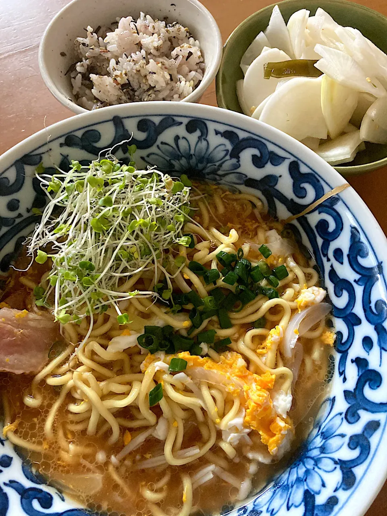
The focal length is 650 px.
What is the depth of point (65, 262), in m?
0.362
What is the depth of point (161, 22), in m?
0.449
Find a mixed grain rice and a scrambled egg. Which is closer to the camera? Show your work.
Mixed grain rice: at (136, 63), depth ≈ 43.4 cm
Scrambled egg: at (245, 390), depth ≈ 36.3 cm
Compare the depths: 36.3 < 43.4
Answer: scrambled egg
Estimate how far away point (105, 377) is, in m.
0.377
